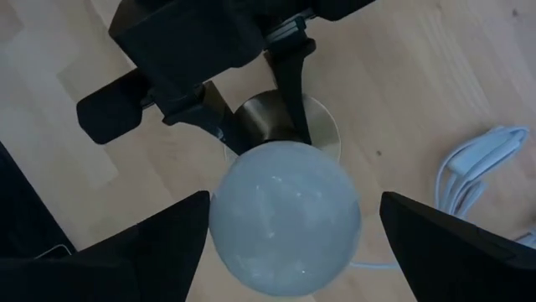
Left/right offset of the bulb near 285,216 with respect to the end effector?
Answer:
Left by 0.5cm.
